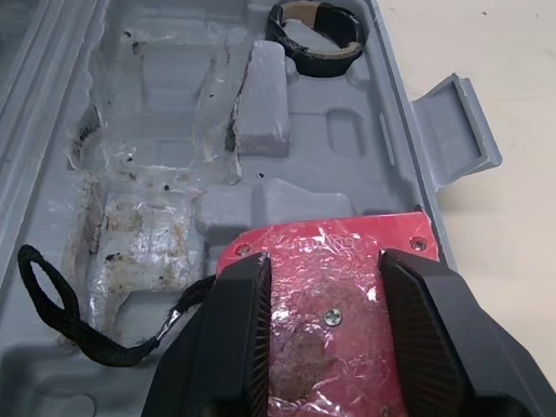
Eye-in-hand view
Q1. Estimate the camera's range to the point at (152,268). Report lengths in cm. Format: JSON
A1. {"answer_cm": 12.1}

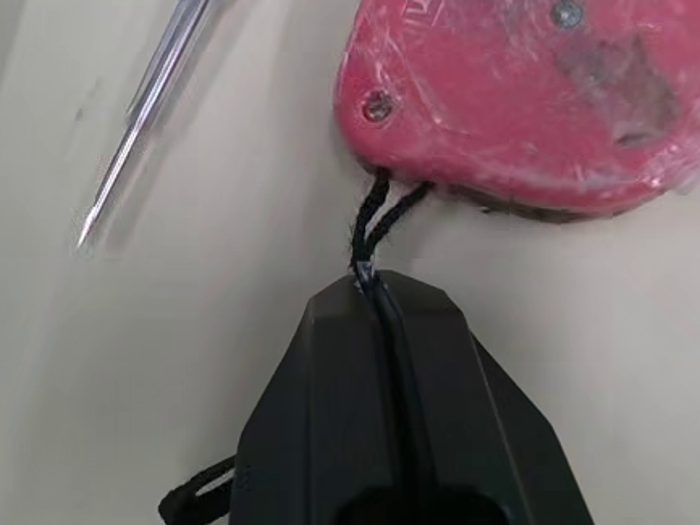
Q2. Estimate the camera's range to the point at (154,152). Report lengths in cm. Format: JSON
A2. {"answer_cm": 10.5}

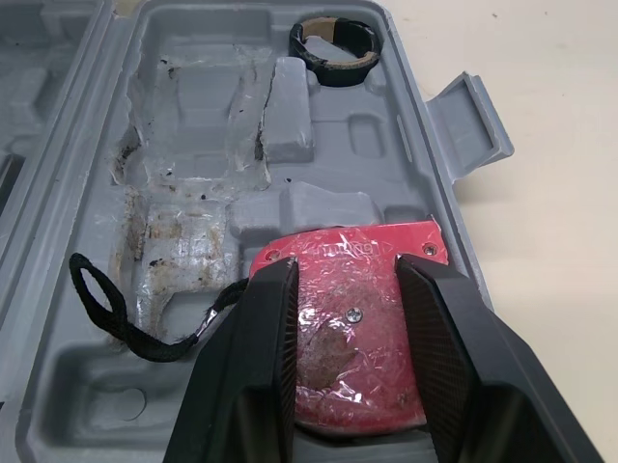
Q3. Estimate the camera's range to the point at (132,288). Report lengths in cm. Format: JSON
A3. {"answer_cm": 11.4}

